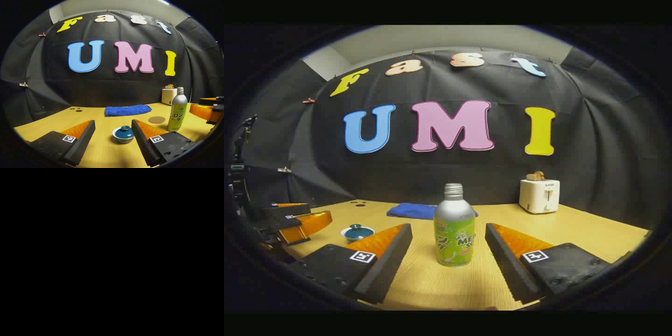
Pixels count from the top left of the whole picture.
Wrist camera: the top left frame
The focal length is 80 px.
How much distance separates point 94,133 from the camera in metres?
0.248

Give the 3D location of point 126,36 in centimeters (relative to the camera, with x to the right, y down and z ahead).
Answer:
(13.8, -51.8, 60.5)

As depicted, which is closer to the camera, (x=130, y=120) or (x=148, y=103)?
(x=130, y=120)

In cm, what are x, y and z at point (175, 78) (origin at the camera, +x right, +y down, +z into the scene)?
(70.5, -7.8, 65.2)

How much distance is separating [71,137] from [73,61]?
657 millimetres

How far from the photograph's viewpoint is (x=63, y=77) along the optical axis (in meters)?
0.592

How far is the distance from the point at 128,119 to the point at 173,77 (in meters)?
0.703

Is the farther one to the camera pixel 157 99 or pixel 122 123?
pixel 157 99

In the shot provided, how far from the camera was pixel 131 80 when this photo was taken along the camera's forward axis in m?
0.650

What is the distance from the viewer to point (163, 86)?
66.4 centimetres

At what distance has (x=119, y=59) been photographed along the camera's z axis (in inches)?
24.26

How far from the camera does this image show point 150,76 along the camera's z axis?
2.136 ft

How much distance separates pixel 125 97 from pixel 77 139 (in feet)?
2.059

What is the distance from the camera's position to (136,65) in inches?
24.73

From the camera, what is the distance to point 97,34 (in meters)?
0.585

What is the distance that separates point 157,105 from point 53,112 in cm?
100.3

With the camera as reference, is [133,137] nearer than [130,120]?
Yes
